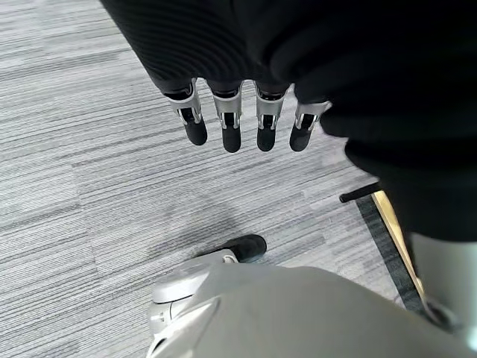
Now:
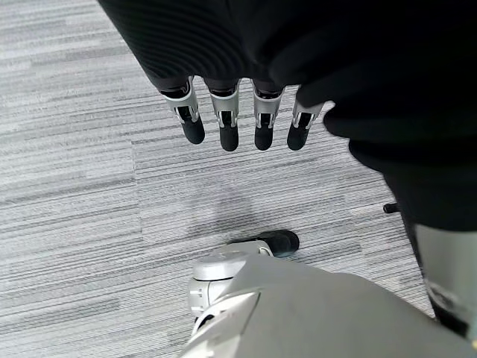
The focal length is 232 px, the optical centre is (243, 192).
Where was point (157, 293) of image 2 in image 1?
[121, 326]
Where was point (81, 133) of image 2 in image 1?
[11, 161]
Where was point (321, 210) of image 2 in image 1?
[284, 209]
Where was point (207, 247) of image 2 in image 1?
[171, 266]
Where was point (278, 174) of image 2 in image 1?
[237, 179]
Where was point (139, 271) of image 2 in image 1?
[97, 306]
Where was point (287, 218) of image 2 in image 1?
[252, 222]
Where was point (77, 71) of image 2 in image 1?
[0, 94]
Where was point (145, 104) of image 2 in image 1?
[83, 122]
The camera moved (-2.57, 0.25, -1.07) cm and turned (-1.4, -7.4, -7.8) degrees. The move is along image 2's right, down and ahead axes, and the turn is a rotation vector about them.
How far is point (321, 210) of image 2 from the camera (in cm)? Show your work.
Match in image 1: (284, 209)
Lens distortion: small
Corrected for the turn = (284, 209) rotated by (1.4, 7.4, 7.8) degrees = (313, 211)
Shift in x = 313 - 321 = -8 px, too small to triangulate
Depth: about 59.7 cm
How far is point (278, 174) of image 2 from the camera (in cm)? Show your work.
Match in image 1: (237, 179)
Lens distortion: small
Corrected for the turn = (237, 179) rotated by (1.4, 7.4, 7.8) degrees = (269, 175)
Shift in x = 269 - 278 = -9 px, too small to triangulate
Depth: about 60.5 cm
